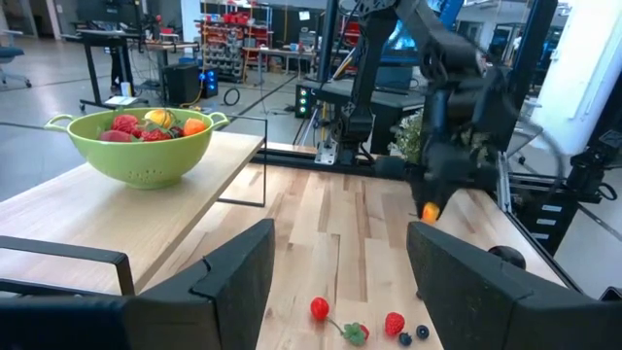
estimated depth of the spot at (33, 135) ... 277 cm.
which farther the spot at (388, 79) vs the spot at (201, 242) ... The spot at (388, 79).
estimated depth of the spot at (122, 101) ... 343 cm.
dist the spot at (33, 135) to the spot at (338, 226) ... 338 cm.
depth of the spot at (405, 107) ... 104 cm.
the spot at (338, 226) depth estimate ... 58 cm.
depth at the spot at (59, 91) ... 383 cm.
